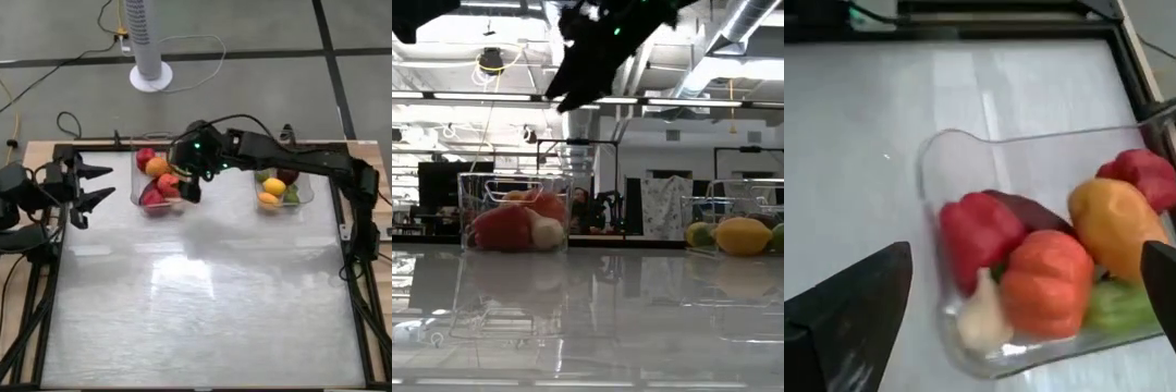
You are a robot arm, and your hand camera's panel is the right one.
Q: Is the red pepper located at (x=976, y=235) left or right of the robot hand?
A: left
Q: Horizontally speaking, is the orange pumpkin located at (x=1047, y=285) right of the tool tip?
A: yes
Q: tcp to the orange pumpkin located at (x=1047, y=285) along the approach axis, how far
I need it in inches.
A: approx. 4.0 inches
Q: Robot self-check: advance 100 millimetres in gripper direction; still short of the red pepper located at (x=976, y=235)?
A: yes
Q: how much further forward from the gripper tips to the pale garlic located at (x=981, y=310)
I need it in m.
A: approx. 0.112 metres
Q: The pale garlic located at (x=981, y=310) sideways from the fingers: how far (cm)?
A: left by 1.9 centimetres
